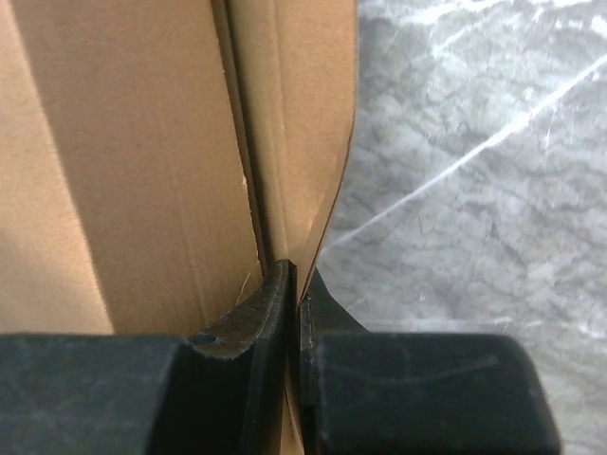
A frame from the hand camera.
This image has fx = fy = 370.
**Where along the depth axis is pixel column 384, row 208, counting from the camera (millimeters)?**
176 mm

**Where along the depth axis is the upright cardboard wall at pixel column 303, row 142, counting from the camera (millimeters)?**
118 mm

**Where along the depth axis is pixel column 299, row 154, counting from the camera (millimeters)?**
120 mm

**Where along the depth axis is pixel column 402, row 43, counting from the camera (millimeters)?**
155 mm

